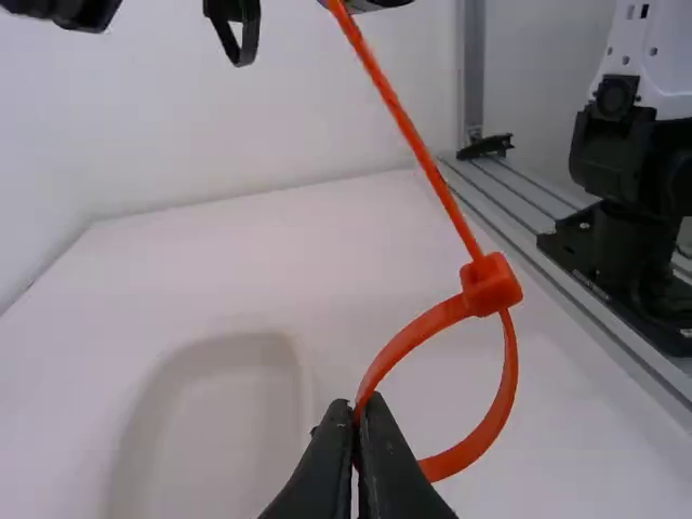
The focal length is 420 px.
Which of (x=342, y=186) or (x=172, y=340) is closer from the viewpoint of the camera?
(x=172, y=340)

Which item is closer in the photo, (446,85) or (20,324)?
(20,324)

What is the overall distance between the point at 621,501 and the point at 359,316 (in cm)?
27.1

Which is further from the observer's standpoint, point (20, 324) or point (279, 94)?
point (279, 94)

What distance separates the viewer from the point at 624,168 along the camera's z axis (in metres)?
0.303

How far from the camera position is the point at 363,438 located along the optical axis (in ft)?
0.240

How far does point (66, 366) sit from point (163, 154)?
49.0 cm

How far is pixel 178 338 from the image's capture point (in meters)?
0.460

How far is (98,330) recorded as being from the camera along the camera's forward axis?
496 millimetres

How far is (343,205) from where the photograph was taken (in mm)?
751

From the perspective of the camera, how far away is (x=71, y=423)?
1.212ft

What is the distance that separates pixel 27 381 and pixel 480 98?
0.813 m

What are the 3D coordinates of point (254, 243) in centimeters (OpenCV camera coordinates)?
(-15.6, -3.1, 65.4)

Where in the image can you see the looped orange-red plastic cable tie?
(492, 288)

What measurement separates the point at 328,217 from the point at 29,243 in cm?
47.5

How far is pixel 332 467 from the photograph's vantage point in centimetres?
6.2

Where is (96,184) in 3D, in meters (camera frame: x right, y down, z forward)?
(-0.506, -0.155, 0.819)

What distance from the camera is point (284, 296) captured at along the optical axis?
0.510 meters
